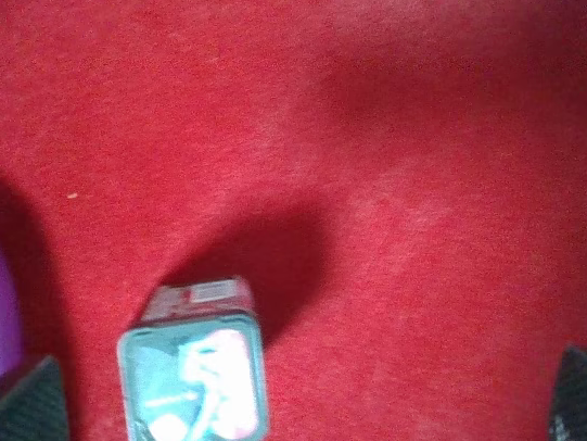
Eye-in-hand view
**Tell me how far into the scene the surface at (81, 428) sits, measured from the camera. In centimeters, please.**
11.5

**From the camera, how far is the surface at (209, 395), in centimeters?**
19.5

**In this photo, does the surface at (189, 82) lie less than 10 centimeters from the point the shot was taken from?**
no

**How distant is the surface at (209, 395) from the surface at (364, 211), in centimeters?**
11.3

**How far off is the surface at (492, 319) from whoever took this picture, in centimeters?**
29.0

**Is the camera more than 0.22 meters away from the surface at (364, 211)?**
yes

